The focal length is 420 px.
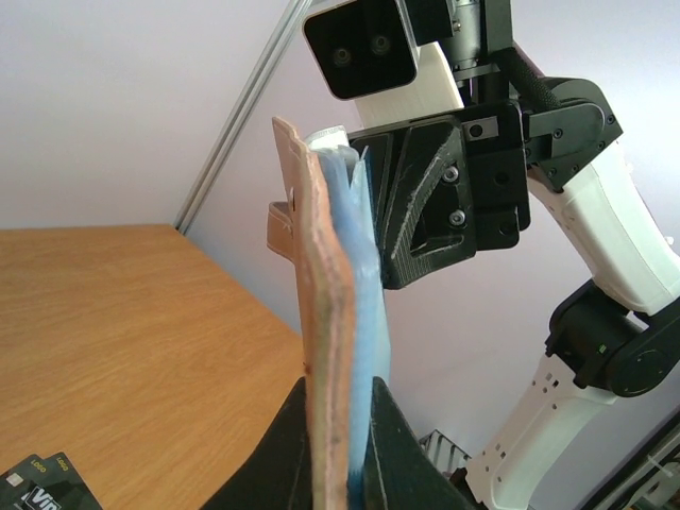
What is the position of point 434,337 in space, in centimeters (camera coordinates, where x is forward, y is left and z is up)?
(81.5, -19.1, -16.7)

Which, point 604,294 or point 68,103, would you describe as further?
point 68,103

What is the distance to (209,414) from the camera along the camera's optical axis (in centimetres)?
55.4

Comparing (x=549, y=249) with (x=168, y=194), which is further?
(x=168, y=194)

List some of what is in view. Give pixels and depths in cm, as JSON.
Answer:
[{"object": "opened card holder", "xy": [322, 308], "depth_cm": 7.1}]

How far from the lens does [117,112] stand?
2.223ft

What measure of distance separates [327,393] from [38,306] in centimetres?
62.0

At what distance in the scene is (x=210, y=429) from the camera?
535 millimetres

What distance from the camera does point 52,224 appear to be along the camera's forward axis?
70.9 centimetres

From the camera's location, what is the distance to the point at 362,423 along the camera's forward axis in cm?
7.1

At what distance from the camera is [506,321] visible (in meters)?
0.770

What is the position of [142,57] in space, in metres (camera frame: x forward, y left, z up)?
(0.654, 0.307, 0.308)

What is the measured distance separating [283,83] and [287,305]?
0.475 meters

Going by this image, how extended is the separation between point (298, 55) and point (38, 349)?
2.283 ft

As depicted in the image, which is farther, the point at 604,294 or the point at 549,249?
the point at 549,249

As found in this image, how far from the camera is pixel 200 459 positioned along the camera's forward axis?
489mm

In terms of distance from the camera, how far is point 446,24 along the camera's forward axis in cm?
17.3

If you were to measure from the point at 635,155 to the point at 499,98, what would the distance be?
1.840 feet
